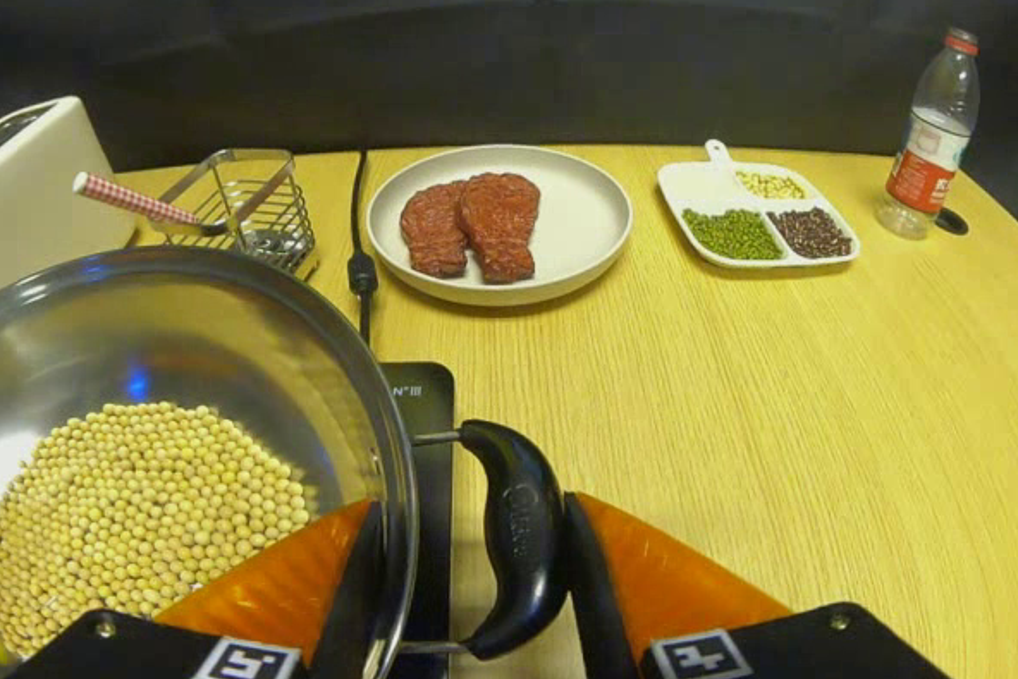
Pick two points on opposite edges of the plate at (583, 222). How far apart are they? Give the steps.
Physical size: about 20.3 cm
Edge pixels: (367, 225), (630, 225)
Apparent size = 630 - 367 = 263 px
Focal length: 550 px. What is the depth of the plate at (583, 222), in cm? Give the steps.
Distance = focal length * physical size / apparent size = 550 * 20.3 / 263 = 42.5 cm
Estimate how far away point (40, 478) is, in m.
0.187
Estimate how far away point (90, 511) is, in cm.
17.8
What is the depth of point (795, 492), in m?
0.237
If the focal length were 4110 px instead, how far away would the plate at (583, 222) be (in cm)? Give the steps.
Distance = focal length * physical size / apparent size = 4110 * 20.3 / 263 = 317.2 cm
